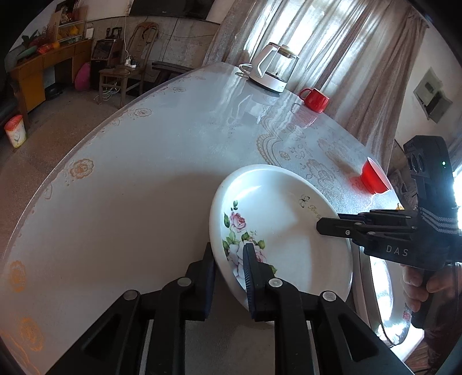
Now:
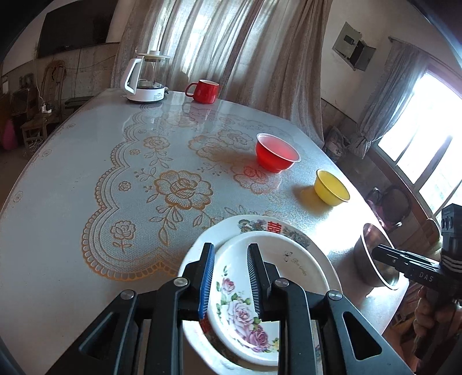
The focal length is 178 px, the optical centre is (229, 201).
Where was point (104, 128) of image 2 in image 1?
[241, 95]
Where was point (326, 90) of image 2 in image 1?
[399, 132]
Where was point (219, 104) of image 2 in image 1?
[324, 116]
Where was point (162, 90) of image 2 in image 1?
[284, 84]
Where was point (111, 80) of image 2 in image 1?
[205, 57]
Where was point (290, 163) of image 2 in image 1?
[386, 190]
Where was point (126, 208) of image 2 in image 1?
hidden
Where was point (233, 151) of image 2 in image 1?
[345, 163]
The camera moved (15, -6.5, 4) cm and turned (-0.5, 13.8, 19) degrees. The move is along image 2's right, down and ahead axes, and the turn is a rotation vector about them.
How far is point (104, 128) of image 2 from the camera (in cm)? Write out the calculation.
Same point in image 1: (241, 95)
Lens distortion: too large to triangulate
Depth by eye ≈ 31.1 cm
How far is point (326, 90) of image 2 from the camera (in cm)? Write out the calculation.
Same point in image 1: (399, 132)
Lens distortion: too large to triangulate
Depth by eye ≈ 187.2 cm
